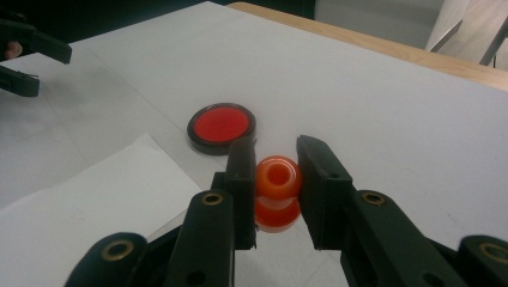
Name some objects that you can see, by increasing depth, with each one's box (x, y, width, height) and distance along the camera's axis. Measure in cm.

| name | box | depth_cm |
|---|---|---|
| white paper sheet | [0, 135, 199, 152] | 22.4 |
| red and black button | [187, 103, 69, 52] | 25.7 |

